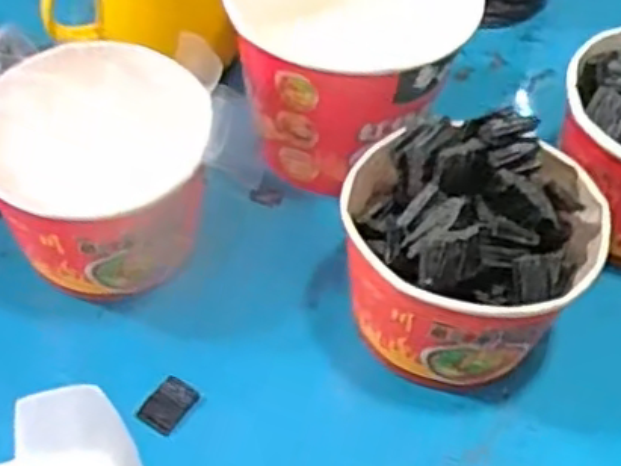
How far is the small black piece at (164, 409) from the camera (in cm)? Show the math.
Endpoints: (186, 382), (148, 427)
Real size ≈ 3.0 cm
Size in pixels = √((186 − 148)² + (427 − 382)²) = 59 px
Focal length ≈ 850 px
Depth = focal length × real size / size in pixels = 850 × 3.0 / 59 = 43.2 cm
